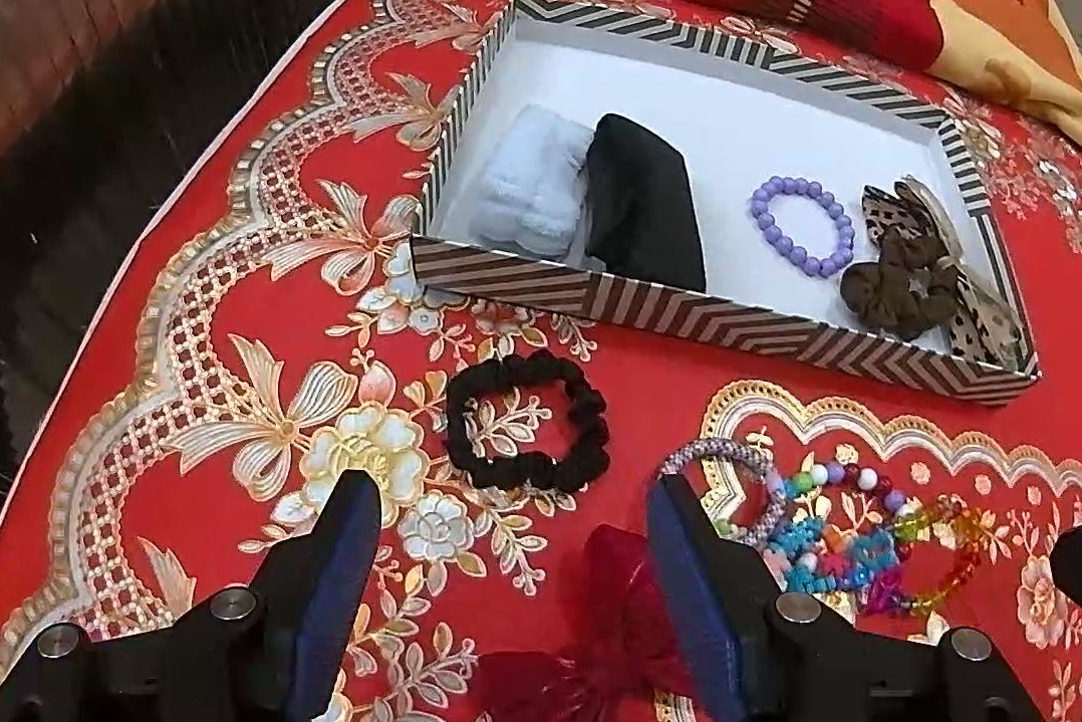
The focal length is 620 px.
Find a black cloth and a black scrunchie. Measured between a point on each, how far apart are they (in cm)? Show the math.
Black cloth: at (645, 213), depth ≈ 25.7 cm
Black scrunchie: at (527, 424), depth ≈ 25.3 cm
Offset in the image plane ≈ 10.2 cm
Depth offset = 25.7 - 25.3 = 0.4 cm
Distance = sqrt(offset in the image plane^2 + depth offset^2) = sqrt(10.2^2 + 0.4^2) = 10.2 cm
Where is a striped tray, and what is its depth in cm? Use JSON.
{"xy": [620, 308], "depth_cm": 26.4}
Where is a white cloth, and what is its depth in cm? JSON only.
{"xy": [535, 183], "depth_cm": 26.9}
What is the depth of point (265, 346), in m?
0.27
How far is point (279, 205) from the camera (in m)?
0.31
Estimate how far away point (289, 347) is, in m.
0.27
